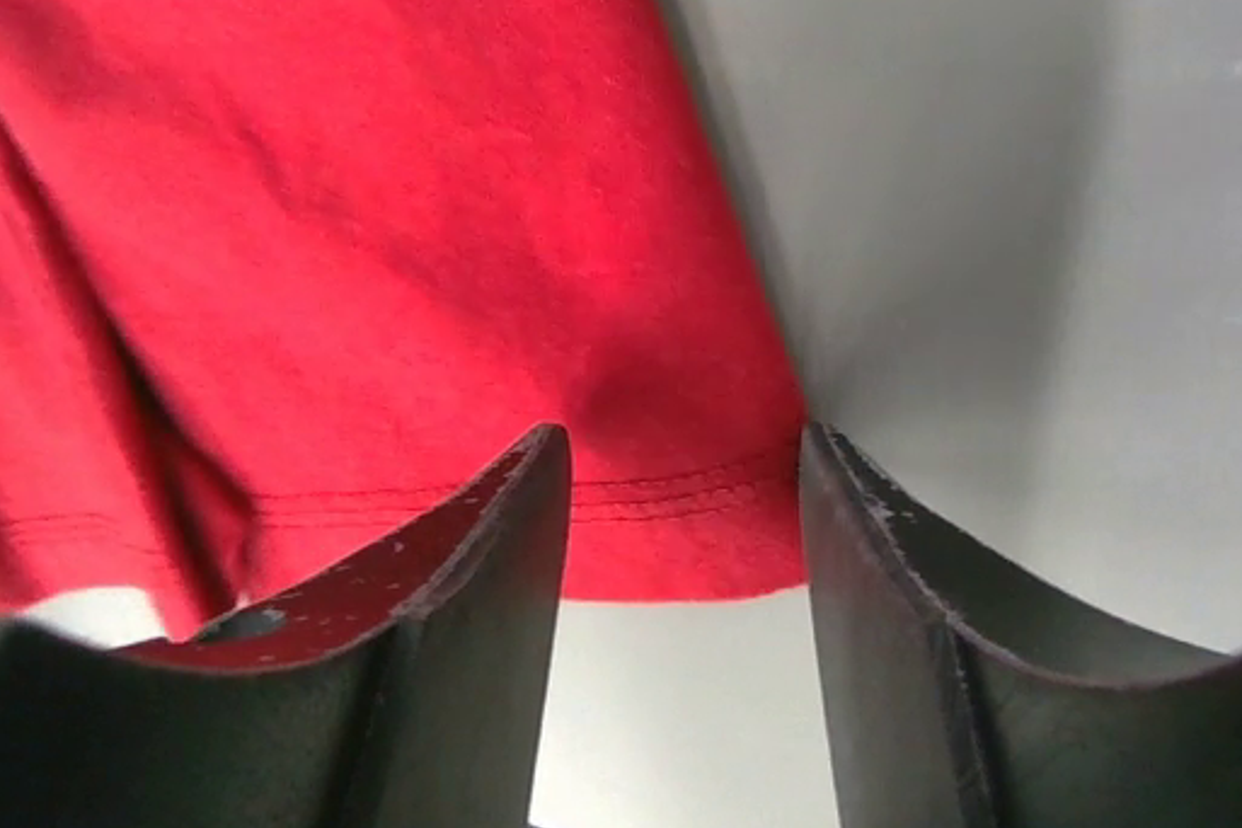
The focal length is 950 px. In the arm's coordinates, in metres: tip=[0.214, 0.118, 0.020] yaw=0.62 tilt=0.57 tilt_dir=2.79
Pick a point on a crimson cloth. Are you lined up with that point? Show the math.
Crimson cloth: pixel (328, 190)
Going straight down, the gripper lands at: (690, 424)
Error right in the picture ~ -0.063 m
Error up in the picture ~ 0.033 m
Picture right, in the arm's axes = (cos(yaw), sin(yaw)) = (cos(0.62), sin(0.62)) = (0.814, 0.581)
Picture up, in the arm's axes = (-sin(yaw), cos(yaw)) = (-0.581, 0.814)
Move = error right * picture right + error up * picture up = -0.063 * (0.814, 0.581) + 0.033 * (-0.581, 0.814) = (-0.070, -0.010) m
New position = tip + move = (0.214, 0.118) + (-0.070, -0.010) = (0.144, 0.108) m
Distance to move = sqrt((-0.070)**2 + (-0.010)**2) = 0.071 m
Lined up (within 0.02 m)? 0.071 >= 0.02, so no
